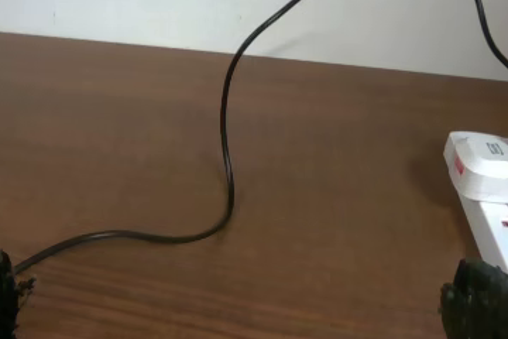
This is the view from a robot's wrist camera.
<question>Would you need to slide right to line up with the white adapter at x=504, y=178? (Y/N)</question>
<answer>Y.</answer>
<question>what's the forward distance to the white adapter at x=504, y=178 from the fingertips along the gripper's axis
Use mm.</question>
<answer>209 mm.</answer>
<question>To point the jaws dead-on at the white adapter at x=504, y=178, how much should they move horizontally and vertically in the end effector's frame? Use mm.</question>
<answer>Right 194 mm / down 112 mm.</answer>
